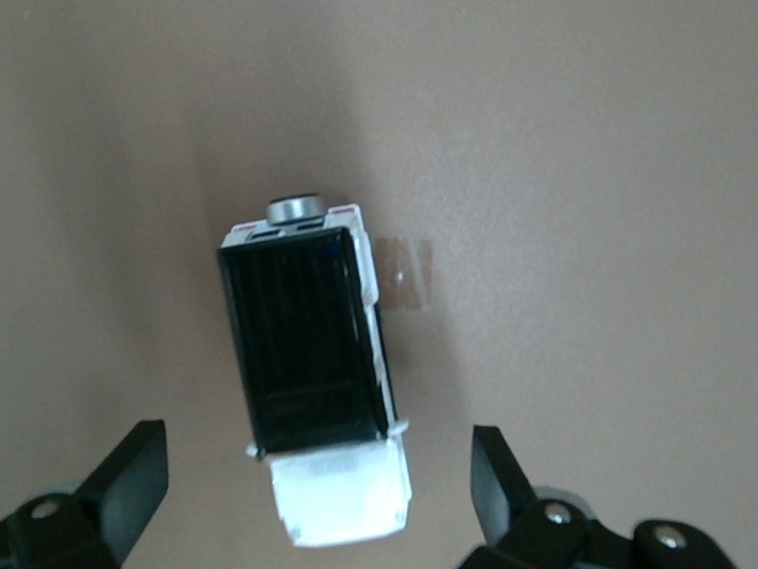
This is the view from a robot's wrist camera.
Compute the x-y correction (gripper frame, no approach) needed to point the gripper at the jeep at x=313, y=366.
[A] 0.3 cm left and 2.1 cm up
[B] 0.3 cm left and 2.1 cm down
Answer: A
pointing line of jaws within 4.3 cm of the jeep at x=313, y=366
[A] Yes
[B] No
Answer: A
